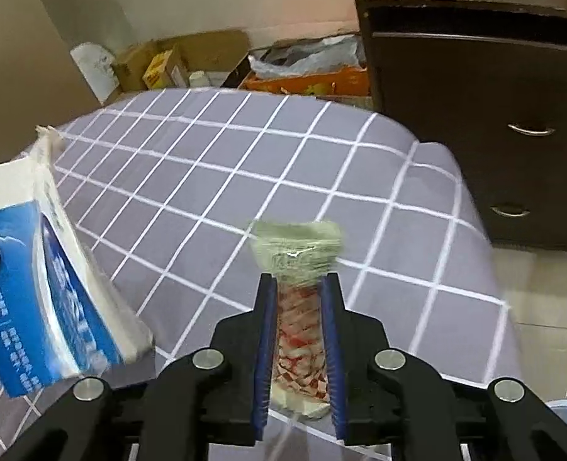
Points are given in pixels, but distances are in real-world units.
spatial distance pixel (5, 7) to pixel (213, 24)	68.2 cm
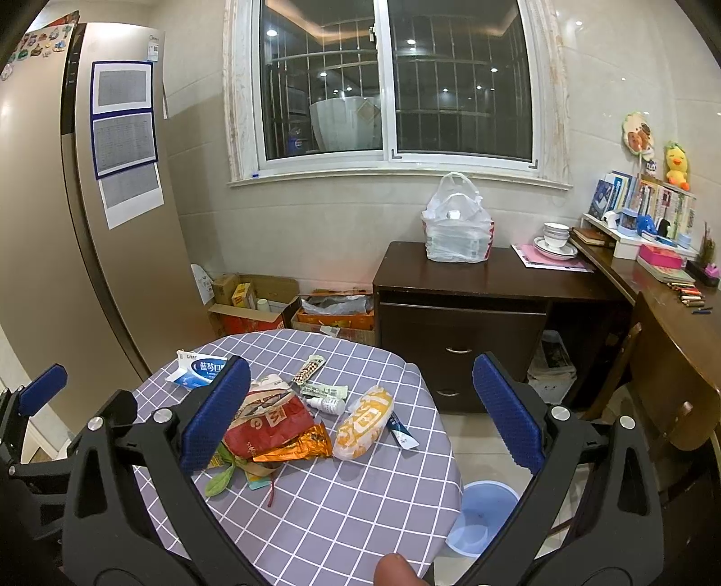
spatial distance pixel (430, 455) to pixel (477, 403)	84.4 cm
